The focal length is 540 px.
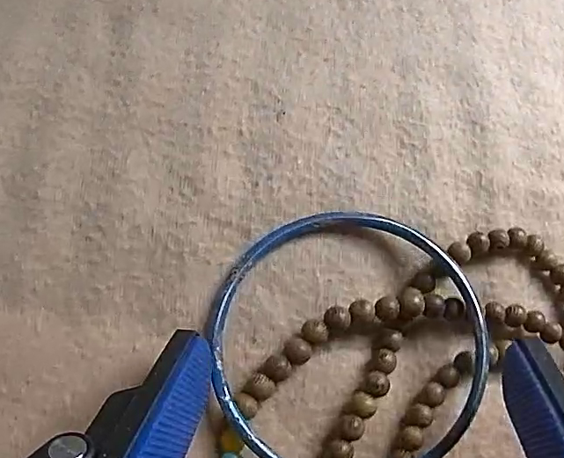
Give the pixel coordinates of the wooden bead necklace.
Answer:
(350, 439)

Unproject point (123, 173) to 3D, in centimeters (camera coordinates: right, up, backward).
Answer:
(-4.2, 1.4, -14.0)

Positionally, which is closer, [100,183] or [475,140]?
[100,183]

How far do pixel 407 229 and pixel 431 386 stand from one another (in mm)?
43

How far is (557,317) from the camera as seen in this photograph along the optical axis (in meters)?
0.147

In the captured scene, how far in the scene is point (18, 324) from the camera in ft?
0.412

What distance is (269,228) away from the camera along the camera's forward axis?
0.142 m

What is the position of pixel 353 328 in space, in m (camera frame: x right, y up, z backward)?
(0.018, -0.026, -0.139)

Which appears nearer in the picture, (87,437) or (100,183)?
(87,437)

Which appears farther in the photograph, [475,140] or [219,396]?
[475,140]

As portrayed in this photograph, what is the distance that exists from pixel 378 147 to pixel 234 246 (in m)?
0.050

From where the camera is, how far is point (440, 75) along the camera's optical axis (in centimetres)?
16.3

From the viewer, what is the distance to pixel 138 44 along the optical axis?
0.491ft

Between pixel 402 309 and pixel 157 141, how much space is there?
3.12 inches

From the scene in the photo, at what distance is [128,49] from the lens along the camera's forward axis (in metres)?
0.149

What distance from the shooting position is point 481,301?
0.145 meters

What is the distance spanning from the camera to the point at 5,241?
0.427ft

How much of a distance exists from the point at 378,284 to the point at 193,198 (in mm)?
54

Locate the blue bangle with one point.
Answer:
[347,352]
